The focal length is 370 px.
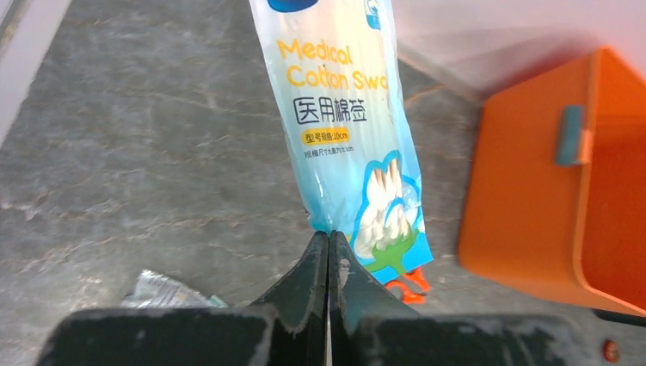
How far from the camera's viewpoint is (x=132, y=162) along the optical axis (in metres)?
0.26

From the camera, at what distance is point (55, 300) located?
0.767 ft

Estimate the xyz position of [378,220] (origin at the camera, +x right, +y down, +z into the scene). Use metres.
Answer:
(0.026, 0.017, 0.171)

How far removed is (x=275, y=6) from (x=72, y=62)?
7.45 inches

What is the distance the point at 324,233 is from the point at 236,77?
206mm

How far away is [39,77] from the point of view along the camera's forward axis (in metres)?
0.25

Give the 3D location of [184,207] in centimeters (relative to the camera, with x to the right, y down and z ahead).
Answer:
(-10.1, 1.8, 27.3)

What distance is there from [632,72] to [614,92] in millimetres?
33

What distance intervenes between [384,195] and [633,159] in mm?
381

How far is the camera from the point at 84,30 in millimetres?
261

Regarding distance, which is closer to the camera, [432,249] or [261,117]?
[261,117]

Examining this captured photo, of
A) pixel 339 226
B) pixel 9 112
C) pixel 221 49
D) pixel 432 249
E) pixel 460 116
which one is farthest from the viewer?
pixel 460 116

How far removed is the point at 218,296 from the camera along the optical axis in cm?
27.5

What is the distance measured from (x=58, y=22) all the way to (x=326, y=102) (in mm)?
220

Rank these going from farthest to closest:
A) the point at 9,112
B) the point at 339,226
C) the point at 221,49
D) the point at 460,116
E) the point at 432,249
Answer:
the point at 460,116 → the point at 432,249 → the point at 221,49 → the point at 9,112 → the point at 339,226

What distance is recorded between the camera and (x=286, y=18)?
0.473 ft

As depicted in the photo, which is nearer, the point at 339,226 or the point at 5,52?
the point at 339,226

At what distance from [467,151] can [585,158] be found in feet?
0.43

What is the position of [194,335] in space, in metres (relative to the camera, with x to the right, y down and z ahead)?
(-0.011, 0.013, 0.032)

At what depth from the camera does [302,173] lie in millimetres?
147

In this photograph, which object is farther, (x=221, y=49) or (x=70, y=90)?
(x=221, y=49)

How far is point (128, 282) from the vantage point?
0.824 ft

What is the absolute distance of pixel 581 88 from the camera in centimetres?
31.0
